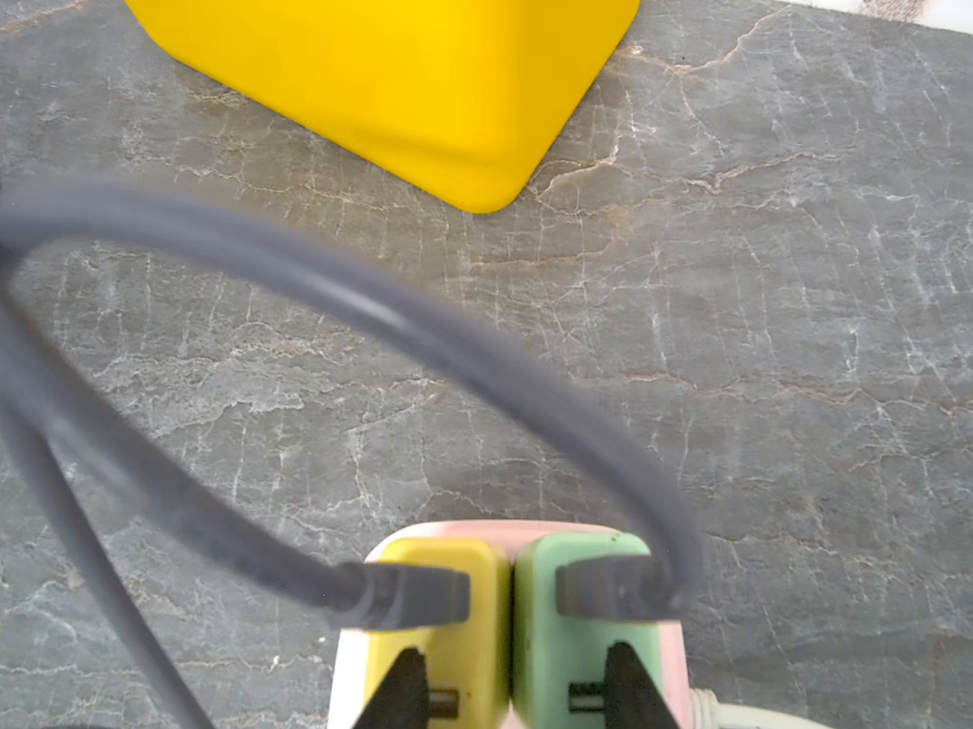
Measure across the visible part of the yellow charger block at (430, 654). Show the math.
Physical size: about 2.8 cm
Edge pixels: (369, 651), (509, 658)
Size in pixels = sqrt((509 - 369)^2 + (658 - 651)^2) = 140 px
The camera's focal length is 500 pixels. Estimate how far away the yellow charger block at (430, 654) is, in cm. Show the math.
Distance = focal length * physical size / size in pixels = 500 * 2.8 / 140 = 10.0 cm
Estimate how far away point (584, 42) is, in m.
0.199
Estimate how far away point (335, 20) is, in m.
0.161
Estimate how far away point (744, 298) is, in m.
0.197
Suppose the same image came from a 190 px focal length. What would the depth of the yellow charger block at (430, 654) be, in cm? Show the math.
Distance = focal length * physical size / size in pixels = 190 * 2.8 / 140 = 3.8 cm
